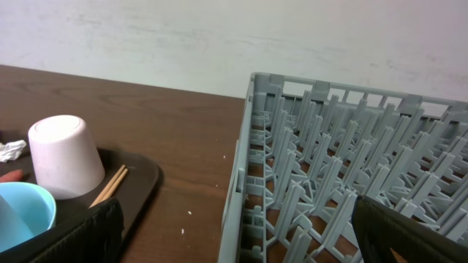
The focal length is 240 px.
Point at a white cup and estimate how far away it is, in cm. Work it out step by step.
Position in the image: (69, 169)
Edge pixels: (51, 117), (77, 196)
Size in pixels = sqrt((77 - 51)^2 + (196 - 117)^2) = 83 px
True size ≈ 10.0 cm
Distance from the camera = focal length * true size / size in pixels = 240 * 10.0 / 83 = 28.9 cm
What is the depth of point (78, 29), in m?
0.570
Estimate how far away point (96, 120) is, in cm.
45.4
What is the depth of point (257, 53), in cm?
55.7
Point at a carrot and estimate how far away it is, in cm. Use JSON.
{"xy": [13, 176], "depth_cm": 29.0}
